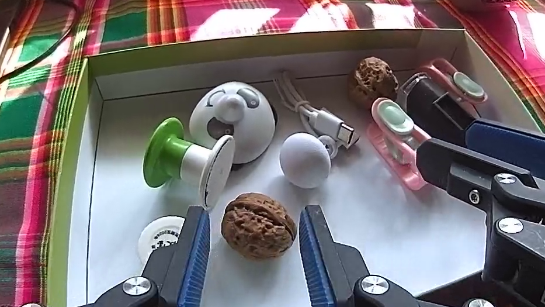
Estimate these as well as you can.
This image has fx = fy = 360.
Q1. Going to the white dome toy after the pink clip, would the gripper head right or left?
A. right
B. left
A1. B.

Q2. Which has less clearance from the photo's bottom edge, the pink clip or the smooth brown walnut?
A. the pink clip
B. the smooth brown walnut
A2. B.

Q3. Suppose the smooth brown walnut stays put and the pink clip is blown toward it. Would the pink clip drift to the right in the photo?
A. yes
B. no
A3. B.

